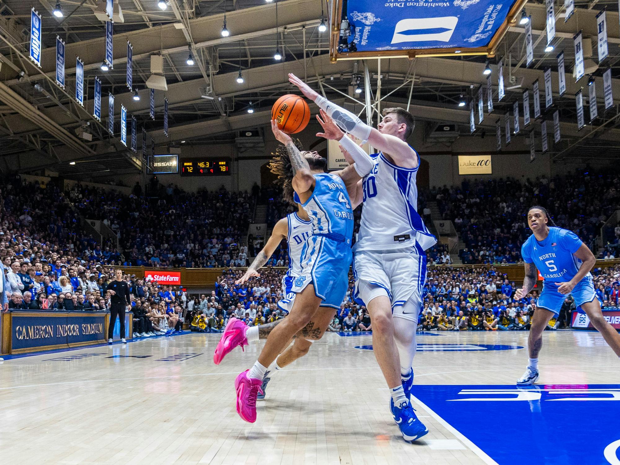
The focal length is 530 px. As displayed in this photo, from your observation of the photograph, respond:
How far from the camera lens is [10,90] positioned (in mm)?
19375

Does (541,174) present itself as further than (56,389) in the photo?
Yes

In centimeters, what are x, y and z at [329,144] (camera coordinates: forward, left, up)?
(1600, -61, 266)

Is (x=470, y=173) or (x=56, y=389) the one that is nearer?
(x=56, y=389)

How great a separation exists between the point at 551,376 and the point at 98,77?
2164cm

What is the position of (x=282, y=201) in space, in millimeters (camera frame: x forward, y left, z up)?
(34094, 1791, 2011)

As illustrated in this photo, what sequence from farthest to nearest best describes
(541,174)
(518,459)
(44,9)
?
(541,174) > (44,9) > (518,459)

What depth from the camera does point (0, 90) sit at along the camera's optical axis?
18938 millimetres

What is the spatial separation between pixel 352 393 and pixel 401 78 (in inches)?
874

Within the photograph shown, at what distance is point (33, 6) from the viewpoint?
670 inches

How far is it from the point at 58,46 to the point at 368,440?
15.2 m

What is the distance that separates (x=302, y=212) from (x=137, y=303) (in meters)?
13.3

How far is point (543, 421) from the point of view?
332cm

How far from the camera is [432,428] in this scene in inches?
127

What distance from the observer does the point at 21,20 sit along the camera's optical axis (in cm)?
1809

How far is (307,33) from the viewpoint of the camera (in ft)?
69.3

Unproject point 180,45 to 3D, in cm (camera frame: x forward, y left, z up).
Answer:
(1908, 468, 676)

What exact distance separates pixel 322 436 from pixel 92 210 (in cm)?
3153

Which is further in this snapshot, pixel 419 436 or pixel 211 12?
pixel 211 12

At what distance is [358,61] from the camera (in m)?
22.8

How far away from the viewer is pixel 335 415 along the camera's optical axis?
367 centimetres

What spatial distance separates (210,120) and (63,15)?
14.1 meters

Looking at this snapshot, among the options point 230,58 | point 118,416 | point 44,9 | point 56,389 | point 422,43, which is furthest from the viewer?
point 230,58
